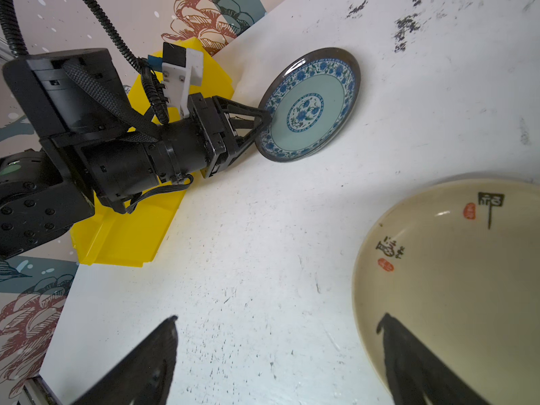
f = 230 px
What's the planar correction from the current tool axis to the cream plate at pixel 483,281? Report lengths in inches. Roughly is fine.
5 in right and 1 in down

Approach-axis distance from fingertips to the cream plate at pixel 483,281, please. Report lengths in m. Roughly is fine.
0.05 m

